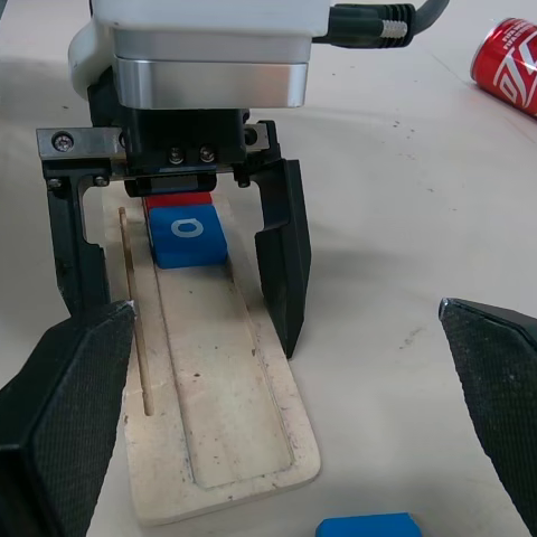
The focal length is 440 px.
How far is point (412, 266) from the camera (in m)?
0.20
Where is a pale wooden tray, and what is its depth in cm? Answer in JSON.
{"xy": [220, 435], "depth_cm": 14.3}
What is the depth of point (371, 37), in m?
0.11
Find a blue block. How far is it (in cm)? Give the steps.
Pixel: (186, 234)
Edge pixels: (151, 239), (222, 232)
Size in the image = √((222 − 151)² + (239 − 232)²) = 71 px
Actual size ≈ 3.1 cm
Depth = focal length × actual size / size in the image = 440 × 3.1 / 71 = 19.2 cm
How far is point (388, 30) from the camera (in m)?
0.11
